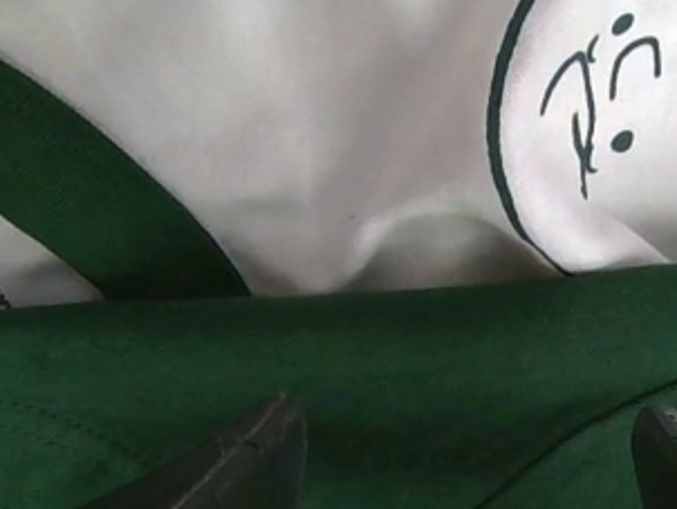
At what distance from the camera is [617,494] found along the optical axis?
0.606 feet

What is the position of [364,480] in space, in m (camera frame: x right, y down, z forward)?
(0.005, 0.047, 0.181)

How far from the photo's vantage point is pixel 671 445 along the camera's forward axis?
4.66 inches

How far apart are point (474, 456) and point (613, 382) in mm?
34

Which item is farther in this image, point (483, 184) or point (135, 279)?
point (135, 279)

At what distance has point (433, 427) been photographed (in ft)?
0.594

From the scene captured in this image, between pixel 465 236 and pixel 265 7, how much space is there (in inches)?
2.21

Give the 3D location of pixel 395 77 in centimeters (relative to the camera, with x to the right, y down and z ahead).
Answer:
(1.1, -3.3, 16.6)

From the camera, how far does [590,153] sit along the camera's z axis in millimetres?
176

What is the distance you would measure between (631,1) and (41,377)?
5.26 inches

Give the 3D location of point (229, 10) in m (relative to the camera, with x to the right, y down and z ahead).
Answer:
(-0.018, -0.042, 0.159)

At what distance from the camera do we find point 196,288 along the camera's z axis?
0.185 meters

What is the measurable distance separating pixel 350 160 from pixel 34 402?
0.263 feet

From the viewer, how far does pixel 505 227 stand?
0.166 meters

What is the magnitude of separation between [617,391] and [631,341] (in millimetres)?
13

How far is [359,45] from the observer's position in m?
0.163

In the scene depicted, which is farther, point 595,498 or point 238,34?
point 595,498

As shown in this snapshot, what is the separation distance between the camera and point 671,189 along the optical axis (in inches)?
7.29

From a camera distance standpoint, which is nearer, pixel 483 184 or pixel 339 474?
pixel 483 184

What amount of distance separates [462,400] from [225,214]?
6.1 centimetres

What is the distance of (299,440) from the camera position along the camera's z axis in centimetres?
14.5
